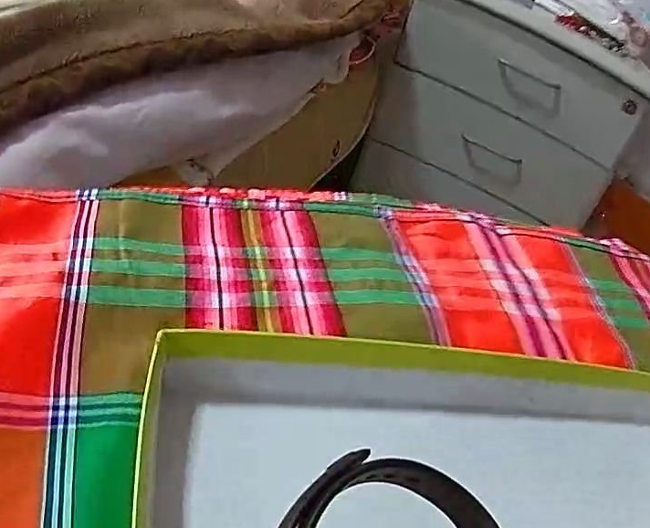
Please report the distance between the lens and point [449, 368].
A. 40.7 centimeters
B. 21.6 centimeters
B
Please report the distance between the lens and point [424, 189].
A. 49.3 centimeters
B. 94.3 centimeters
B
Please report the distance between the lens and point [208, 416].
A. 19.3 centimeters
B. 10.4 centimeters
A
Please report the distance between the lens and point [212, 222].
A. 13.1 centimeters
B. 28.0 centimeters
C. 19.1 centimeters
B
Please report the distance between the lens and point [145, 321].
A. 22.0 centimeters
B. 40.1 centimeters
A
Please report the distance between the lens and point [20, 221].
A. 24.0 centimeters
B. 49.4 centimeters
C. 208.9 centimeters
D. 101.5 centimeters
A
